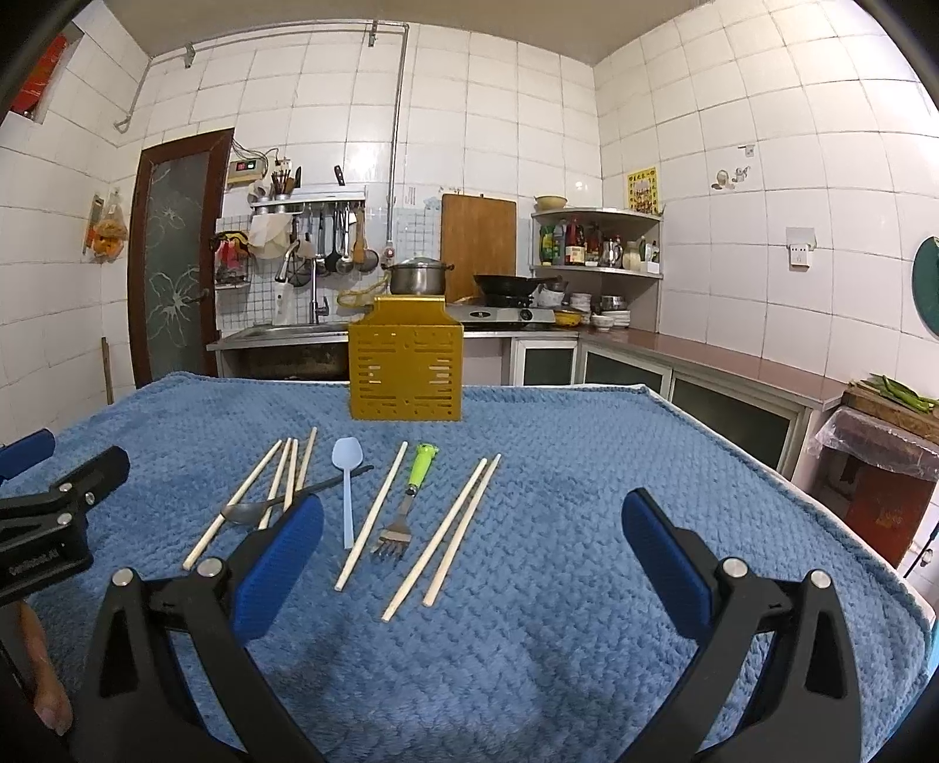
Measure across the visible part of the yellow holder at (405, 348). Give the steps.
True span ≈ 15.0 cm
Edges: (349, 358), (462, 358)
Span in the image = 462 - 349 = 113 px
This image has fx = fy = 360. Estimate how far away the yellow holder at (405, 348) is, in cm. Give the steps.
Depth = focal length · true span / span in the image = 360 · 15.0 / 113 = 47.8 cm
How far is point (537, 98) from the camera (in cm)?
174.8
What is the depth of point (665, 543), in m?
0.075
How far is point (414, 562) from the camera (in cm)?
23.0
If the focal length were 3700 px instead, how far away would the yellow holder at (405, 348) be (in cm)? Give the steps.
Depth = focal length · true span / span in the image = 3700 · 15.0 / 113 = 491.2 cm
